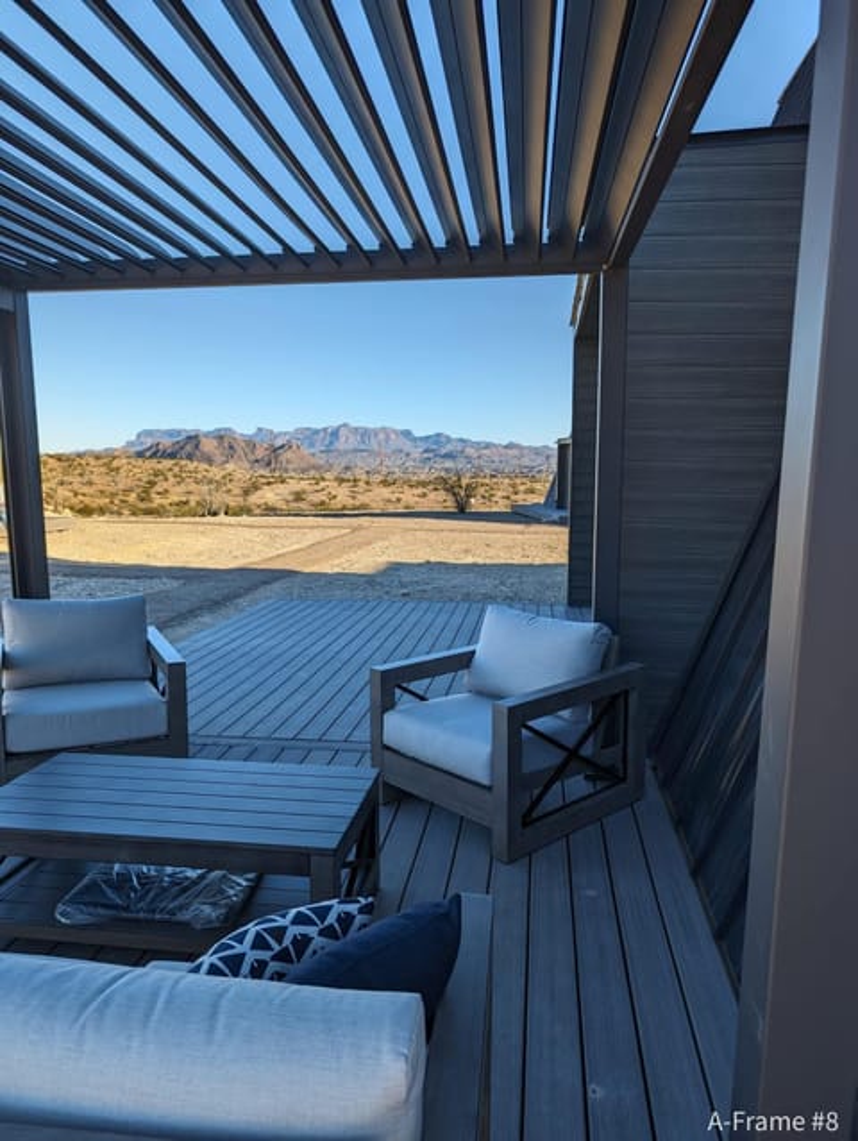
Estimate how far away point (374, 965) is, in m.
0.928
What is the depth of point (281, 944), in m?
1.022
